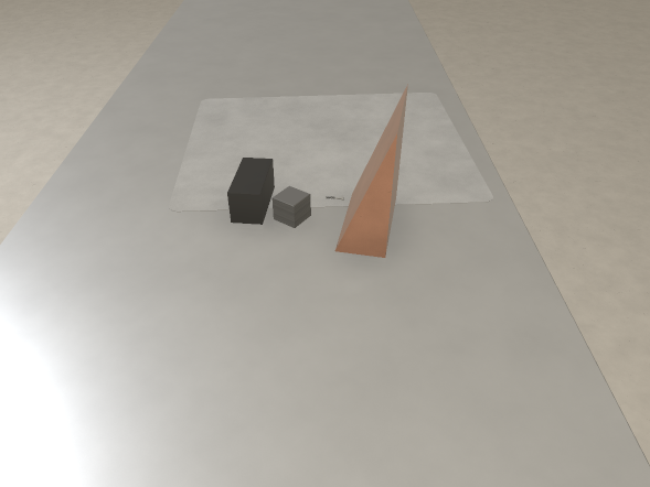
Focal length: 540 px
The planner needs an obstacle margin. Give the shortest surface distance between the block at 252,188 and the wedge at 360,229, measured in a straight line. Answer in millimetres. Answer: Around 83mm
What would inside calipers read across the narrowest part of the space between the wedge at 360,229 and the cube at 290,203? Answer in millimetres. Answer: Around 37mm
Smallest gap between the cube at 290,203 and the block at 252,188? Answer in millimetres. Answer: Around 10mm
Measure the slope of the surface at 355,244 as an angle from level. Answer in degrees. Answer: Around 90°
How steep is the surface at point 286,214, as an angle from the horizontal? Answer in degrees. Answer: Around 90°
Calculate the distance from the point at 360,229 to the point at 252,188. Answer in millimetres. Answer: Around 125mm
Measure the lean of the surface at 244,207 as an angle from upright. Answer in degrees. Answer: Around 0°
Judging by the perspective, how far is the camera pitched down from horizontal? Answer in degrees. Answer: Around 38°
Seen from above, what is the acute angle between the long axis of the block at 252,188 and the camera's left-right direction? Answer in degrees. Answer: Around 84°
